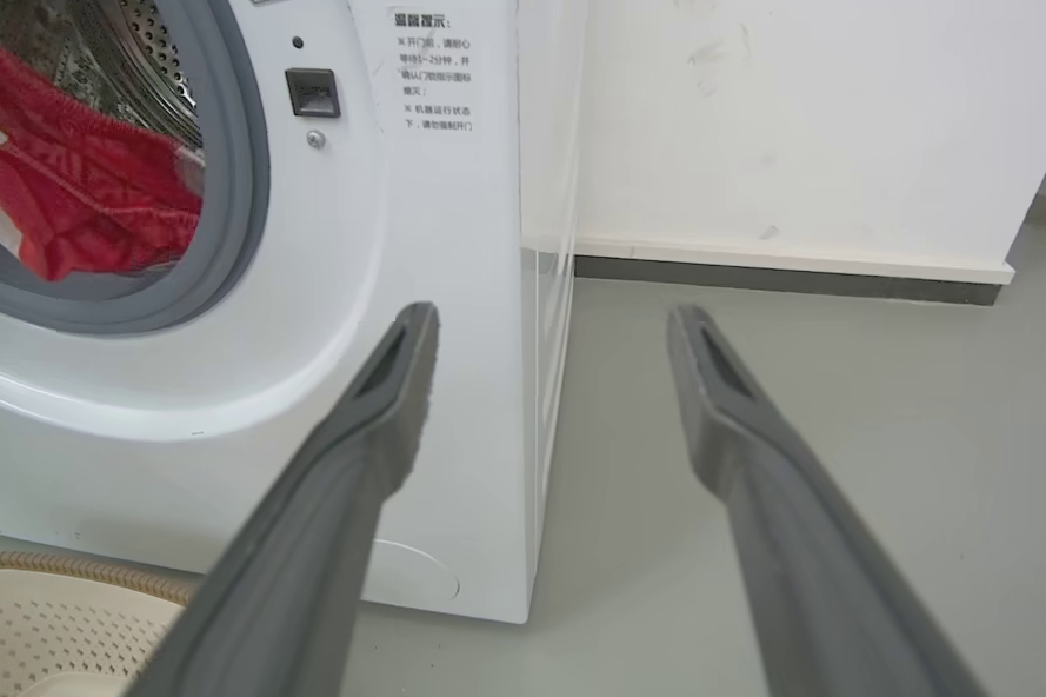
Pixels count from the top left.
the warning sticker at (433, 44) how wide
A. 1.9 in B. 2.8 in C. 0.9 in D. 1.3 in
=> D. 1.3 in
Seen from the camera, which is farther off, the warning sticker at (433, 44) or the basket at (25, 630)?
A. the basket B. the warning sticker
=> A. the basket
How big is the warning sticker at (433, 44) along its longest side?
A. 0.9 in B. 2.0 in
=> B. 2.0 in
